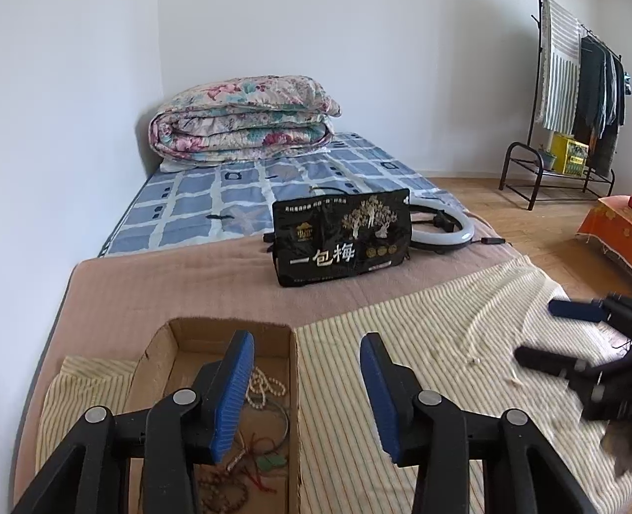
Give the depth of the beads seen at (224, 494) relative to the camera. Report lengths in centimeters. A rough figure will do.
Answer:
approx. 22 cm
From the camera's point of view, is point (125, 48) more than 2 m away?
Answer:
no
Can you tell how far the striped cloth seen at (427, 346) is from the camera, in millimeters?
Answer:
approx. 396 mm
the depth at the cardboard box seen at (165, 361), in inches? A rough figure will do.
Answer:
approx. 13 in
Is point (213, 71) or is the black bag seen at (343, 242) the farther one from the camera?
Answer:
point (213, 71)
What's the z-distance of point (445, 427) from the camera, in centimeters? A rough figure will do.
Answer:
approx. 7 cm
